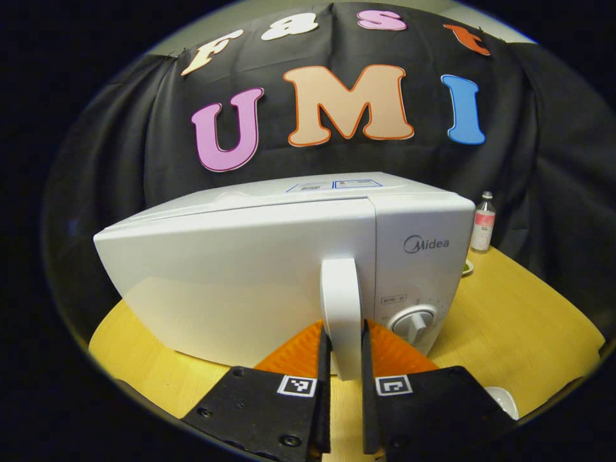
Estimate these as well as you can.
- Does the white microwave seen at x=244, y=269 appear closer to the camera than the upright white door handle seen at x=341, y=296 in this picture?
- No
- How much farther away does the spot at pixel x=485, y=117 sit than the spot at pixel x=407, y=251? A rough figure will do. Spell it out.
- Two hundred forty-two millimetres
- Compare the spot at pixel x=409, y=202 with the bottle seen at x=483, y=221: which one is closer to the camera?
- The spot at pixel x=409, y=202
